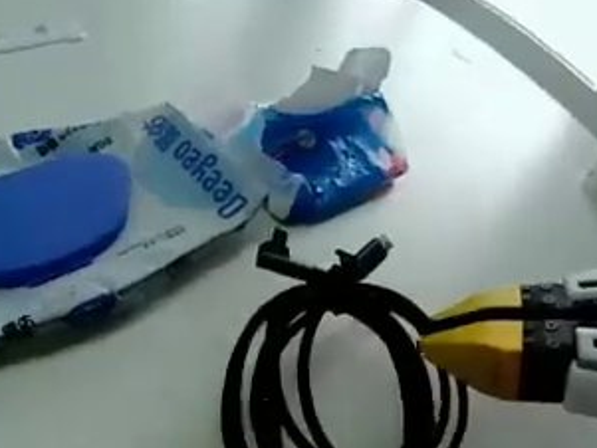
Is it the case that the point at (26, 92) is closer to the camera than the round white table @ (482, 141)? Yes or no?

yes

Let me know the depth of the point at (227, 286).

Estimated at 20.7 cm.

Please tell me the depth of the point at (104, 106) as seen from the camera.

Roughly 27.6 cm.

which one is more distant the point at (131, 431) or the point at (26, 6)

The point at (26, 6) is the more distant one.

